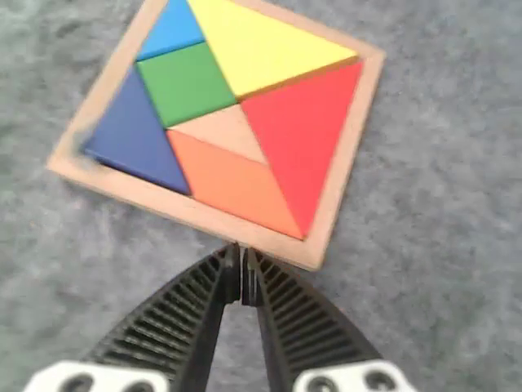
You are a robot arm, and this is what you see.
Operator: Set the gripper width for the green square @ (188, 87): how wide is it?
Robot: 3.5 cm.
